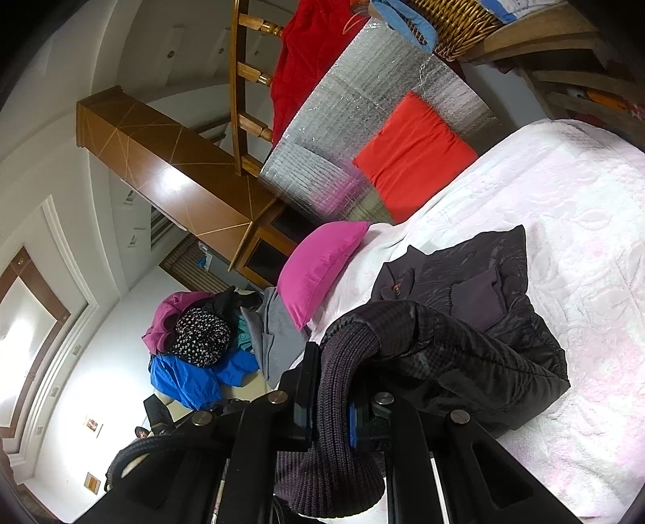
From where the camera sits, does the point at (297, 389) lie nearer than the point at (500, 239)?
Yes.

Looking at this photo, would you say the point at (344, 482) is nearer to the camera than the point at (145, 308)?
Yes.

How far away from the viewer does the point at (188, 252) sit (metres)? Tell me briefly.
4.399 m or so.

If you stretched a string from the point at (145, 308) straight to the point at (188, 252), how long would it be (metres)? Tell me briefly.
~1.424 m

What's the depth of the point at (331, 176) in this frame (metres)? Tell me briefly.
Depth: 1.075 m.

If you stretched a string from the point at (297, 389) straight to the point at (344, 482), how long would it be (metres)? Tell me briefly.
My estimate is 0.038 m.

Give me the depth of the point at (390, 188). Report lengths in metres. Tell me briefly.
Maybe 0.850 m.

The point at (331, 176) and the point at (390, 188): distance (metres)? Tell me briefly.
0.342 m

